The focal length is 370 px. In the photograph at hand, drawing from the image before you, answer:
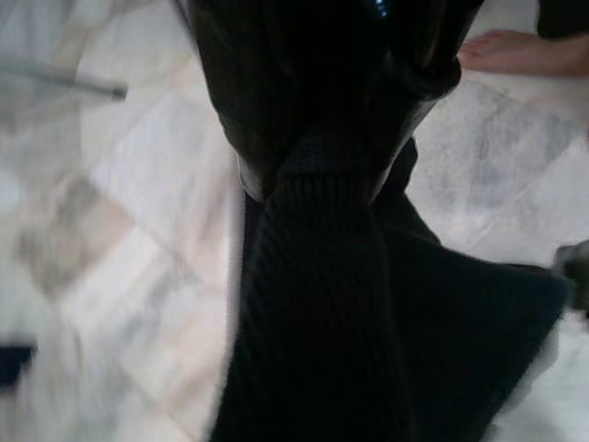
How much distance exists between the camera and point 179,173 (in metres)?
0.814

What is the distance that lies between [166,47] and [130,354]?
2.297 feet

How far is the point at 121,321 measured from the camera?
0.805m

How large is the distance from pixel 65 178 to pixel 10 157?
132mm

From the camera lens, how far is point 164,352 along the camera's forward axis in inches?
32.28

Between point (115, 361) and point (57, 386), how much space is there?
0.142 m

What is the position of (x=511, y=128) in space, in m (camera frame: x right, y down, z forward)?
(0.465, -0.194, 0.807)

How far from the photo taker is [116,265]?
0.802 meters

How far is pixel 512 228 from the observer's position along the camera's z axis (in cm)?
88.5

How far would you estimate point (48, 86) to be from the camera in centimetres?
84.0

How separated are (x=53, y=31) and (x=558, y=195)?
1249 mm

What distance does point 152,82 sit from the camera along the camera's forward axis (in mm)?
846

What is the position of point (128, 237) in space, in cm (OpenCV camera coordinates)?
(-36.8, 4.3, 80.5)

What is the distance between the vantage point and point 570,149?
87.0cm

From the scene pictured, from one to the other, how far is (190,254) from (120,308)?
19.5 centimetres

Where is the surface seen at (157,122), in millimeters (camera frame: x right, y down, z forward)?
(-316, -214, 837)

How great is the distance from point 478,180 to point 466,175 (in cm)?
3.6

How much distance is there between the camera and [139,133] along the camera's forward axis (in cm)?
84.0
